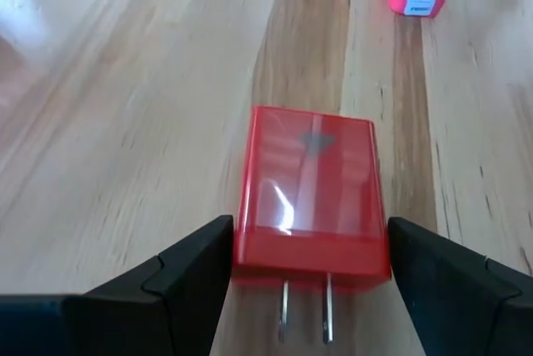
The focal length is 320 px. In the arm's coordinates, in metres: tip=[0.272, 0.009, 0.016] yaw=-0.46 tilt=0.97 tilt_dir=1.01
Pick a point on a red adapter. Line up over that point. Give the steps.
Red adapter: at (311, 203)
Spot straight below the gripper: (310, 236)
Offset right in the image ≈ -0.004 m
Offset up in the image ≈ 0.003 m
Image right, in the arm's axes = (cos(yaw), sin(yaw)) = (cos(-0.46), sin(-0.46)) = (0.896, -0.444)
Image up, in the arm's axes = (-sin(yaw), cos(yaw)) = (0.444, 0.896)
Move = offset right × image right + offset up × image up = -0.004 × (0.896, -0.444) + 0.003 × (0.444, 0.896) = (-0.002, 0.004) m
Goal = tip + move = (0.272, 0.009) + (-0.002, 0.004) = (0.270, 0.013) m
Distance to move = √((-0.002)² + 0.004²) = 0.004 m
Already lined up (within 0.02 m)? 0.004 < 0.02, so yes
